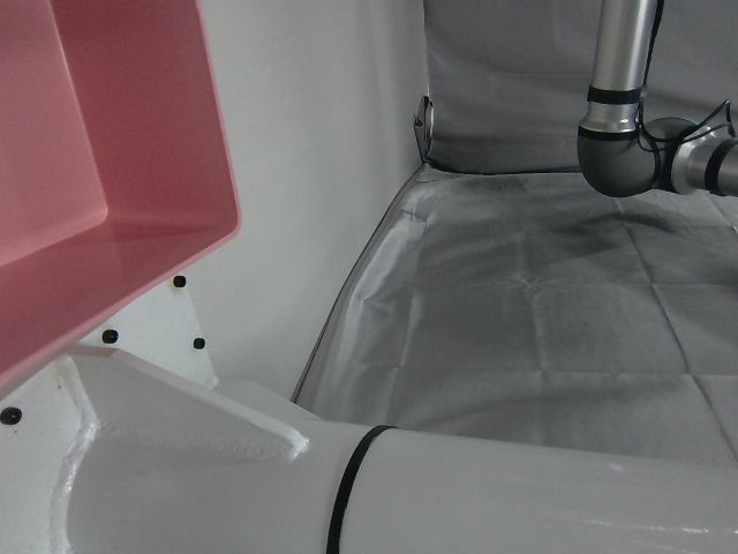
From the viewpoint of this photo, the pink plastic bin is 36.1 centimetres away.
